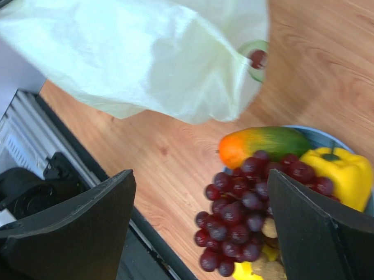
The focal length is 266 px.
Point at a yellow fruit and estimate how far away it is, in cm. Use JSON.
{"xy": [339, 172], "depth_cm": 27.3}
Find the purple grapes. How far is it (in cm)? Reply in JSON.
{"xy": [238, 212], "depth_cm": 26.5}
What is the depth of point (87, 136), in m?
0.536
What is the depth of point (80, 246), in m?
0.084
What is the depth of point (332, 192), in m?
0.271
